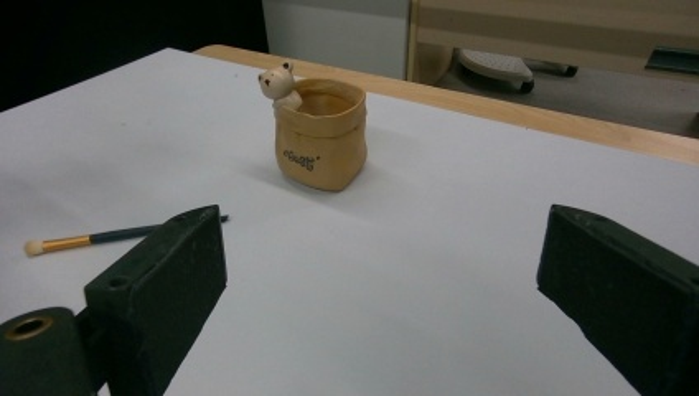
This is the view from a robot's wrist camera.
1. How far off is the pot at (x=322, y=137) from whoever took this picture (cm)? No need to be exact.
approximately 28 cm
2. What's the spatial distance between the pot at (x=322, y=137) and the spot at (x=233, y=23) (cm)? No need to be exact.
approximately 137 cm
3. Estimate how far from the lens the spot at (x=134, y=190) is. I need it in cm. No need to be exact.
approximately 34 cm
